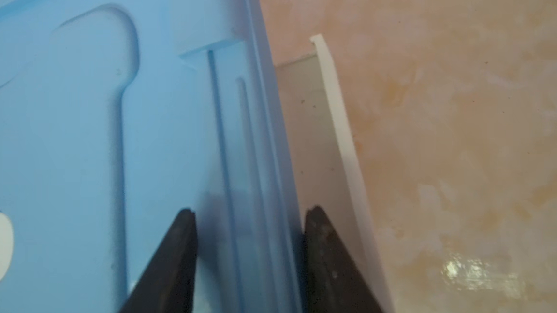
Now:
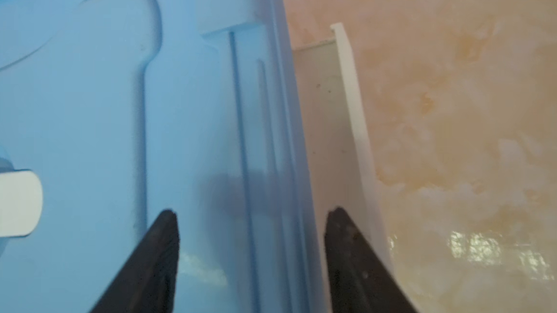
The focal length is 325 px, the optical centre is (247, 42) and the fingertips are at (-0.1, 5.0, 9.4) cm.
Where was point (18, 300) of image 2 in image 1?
out of view
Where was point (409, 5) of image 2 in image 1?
[342, 49]
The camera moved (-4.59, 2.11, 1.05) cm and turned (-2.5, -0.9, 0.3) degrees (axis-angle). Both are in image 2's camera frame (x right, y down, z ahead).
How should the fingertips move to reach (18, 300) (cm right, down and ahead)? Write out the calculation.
Match in image 1: out of view, so can't triangulate
Estimated depth ≈ 13.1 cm
Right of the camera ≈ -9.3 cm
Down from the camera ≈ 9.8 cm
From the fingertips = (right, down, depth) - fingertips = (-9.3, 9.8, 13.1) - (-0.1, 5.0, 9.4) = (-9.2, 4.8, 3.7) cm
Between the fingers? no
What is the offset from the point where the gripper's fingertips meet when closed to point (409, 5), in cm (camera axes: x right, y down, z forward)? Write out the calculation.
Match in image 1: (342, 49)
Lens distortion: small
Corrected for the turn = (342, 49) rotated by (2.5, 0.9, -0.3) degrees = (348, 34)
Parallax in x = 348 - 409 = -61 px
Pixels from centre = 348 - 247 = 101 px
Depth = (focal length · move right - pixels from centre · move ahead) / parallax = (325 · (-4.59) - 101 · 1.05) / (-61) = (-1491.75 - 106.05) / (-61) = -1597.8 / (-61) = 26.2 cm
Right of the camera ≈ 13.1 cm
Down from the camera ≈ -2.8 cm
From the fingertips = (right, down, depth) - fingertips = (13.1, -2.8, 26.2) - (-0.1, 5.0, 9.4) = (13.2, -7.8, 16.8) cm
Between the fingers? no
